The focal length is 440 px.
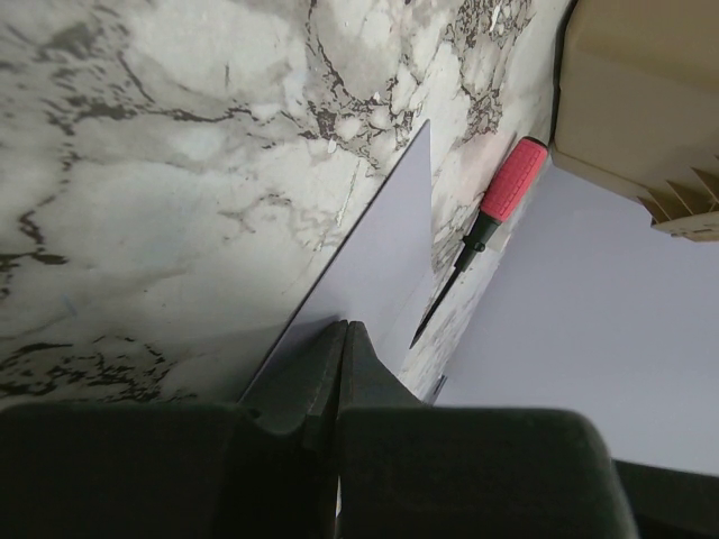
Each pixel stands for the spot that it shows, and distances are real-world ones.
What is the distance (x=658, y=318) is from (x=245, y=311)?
805 mm

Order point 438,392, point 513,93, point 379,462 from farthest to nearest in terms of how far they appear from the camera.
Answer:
point 438,392 > point 513,93 > point 379,462

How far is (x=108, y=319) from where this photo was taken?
6.2 cm

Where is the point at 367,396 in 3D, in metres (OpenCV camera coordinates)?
(0.001, 0.023, 0.084)

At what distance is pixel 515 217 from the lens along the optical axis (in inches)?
23.91

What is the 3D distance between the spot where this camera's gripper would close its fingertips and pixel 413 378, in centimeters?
32.0

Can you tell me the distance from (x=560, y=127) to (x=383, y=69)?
1.323ft

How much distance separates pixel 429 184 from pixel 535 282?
67.5cm

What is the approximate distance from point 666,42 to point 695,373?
2.223ft

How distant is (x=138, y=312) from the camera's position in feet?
0.221

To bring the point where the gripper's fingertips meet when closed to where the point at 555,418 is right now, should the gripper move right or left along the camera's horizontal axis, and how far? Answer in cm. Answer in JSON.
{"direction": "right", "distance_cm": 2.2}

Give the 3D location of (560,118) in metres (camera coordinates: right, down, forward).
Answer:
(0.182, -0.145, 0.404)

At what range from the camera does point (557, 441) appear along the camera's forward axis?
1.28 inches

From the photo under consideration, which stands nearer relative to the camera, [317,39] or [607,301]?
[317,39]

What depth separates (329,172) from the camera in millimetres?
98

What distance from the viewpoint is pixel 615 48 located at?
231 millimetres

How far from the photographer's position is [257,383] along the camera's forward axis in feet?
0.384

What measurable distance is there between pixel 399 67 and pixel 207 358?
3.08 inches

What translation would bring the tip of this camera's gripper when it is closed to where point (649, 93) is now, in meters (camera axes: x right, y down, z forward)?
(0.172, -0.123, 0.102)

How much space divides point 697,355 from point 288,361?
805mm

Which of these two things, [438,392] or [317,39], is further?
[438,392]

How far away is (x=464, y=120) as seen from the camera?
0.171 meters

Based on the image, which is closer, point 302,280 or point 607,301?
point 302,280

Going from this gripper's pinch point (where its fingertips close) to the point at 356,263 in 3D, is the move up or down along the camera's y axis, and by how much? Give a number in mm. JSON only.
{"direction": "up", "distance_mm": 22}

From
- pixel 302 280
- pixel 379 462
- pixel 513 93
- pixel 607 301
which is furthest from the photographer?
pixel 607 301

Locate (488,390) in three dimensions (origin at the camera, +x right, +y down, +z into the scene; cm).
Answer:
(24.1, 22.3, 84.8)

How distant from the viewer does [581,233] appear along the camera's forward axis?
0.741 m
